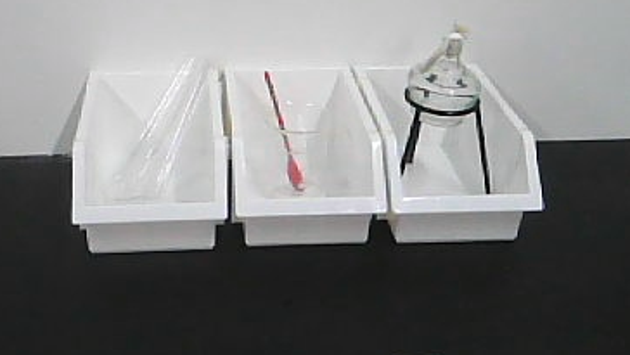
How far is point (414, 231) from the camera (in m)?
0.885
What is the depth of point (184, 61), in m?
1.026
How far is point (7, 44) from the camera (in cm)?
99.8
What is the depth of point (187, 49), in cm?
101.9
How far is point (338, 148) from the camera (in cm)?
104.9
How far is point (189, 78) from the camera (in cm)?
102.5
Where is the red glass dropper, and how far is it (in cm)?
(295, 172), 98.8 cm
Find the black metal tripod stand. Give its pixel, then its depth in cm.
(414, 127), 105.0 cm
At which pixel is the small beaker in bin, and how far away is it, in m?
(305, 149), 0.998 m
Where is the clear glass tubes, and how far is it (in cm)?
(144, 168), 101.1 cm
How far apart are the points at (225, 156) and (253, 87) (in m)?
0.186
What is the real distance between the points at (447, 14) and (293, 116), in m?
0.222
